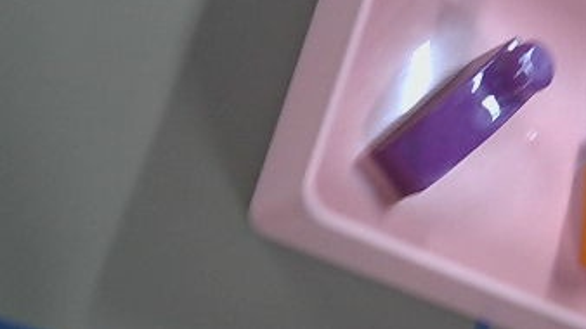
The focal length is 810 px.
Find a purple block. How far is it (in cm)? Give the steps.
Position in the image: (460, 115)
Edges: (387, 176), (540, 45)
Size in the image = sqrt((540 - 387)^2 + (176 - 45)^2) = 201 px
Real size: about 10.7 cm
Distance from the camera = focal length * real size / size in the image = 810 * 10.7 / 201 = 43.1 cm
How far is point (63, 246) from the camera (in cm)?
38.2
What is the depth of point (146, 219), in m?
0.40
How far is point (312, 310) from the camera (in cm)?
42.5
